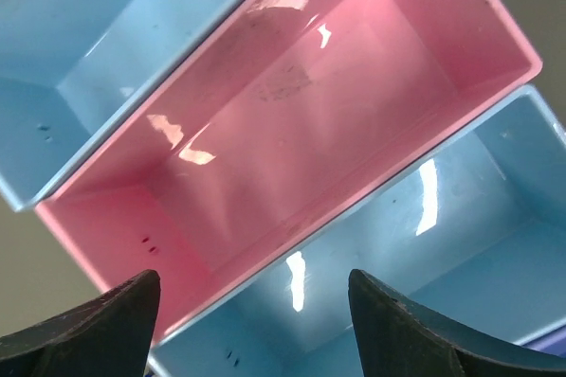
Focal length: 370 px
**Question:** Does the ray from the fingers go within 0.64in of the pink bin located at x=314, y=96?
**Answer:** nope

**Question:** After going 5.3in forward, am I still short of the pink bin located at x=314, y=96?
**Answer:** nope

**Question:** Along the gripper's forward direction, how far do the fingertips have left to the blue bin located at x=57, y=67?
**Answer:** Roughly 4.2in ahead of the tips.

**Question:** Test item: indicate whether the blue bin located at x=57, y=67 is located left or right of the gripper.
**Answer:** Pretty sure it's left.

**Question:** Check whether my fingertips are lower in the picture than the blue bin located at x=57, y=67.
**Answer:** Yep.

